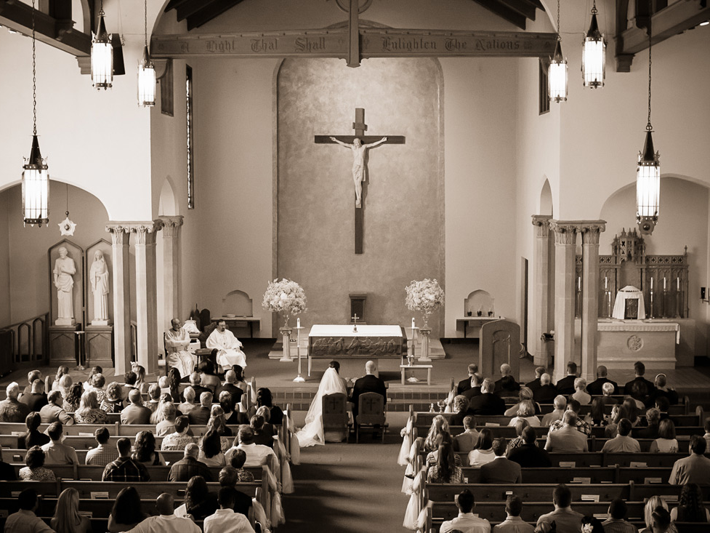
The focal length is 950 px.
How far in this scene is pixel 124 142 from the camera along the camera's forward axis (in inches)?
678

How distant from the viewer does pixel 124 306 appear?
17554 mm

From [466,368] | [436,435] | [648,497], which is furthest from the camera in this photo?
[466,368]

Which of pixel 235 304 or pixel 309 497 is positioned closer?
pixel 309 497

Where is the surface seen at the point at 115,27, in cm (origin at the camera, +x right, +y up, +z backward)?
(-435, 434, -1722)

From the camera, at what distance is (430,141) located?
73.8 ft

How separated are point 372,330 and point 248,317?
183 inches

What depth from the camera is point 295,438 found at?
1327 cm

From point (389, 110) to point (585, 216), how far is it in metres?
6.76

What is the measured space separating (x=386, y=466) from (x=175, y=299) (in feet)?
26.3

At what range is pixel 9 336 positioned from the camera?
18178 millimetres

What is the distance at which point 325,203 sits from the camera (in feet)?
74.4

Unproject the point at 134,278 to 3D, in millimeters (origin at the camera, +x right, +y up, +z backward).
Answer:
(-4713, -248, -20189)

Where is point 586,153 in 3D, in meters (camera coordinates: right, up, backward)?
(4.15, 2.04, -17.12)

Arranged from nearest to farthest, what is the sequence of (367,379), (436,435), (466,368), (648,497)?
(648,497), (436,435), (367,379), (466,368)

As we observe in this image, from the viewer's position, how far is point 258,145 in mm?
22331

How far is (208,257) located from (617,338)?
958 cm

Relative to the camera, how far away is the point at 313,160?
74.0 feet

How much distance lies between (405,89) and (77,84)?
322 inches

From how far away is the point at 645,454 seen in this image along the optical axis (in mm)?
10136

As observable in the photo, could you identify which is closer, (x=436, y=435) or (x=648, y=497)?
(x=648, y=497)

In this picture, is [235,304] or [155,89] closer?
[155,89]

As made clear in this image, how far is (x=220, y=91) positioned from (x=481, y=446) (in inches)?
558
